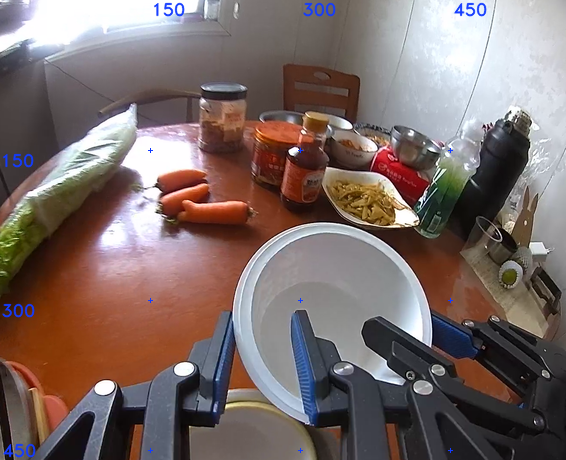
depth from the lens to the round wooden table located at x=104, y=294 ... 0.252 m
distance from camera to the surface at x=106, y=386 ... 0.058 m
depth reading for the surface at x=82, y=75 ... 0.813 m
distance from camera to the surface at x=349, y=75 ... 1.171 m
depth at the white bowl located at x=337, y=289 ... 0.171 m
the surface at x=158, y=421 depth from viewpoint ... 0.050 m
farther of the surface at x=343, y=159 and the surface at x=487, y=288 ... the surface at x=343, y=159
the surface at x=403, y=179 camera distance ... 0.486 m
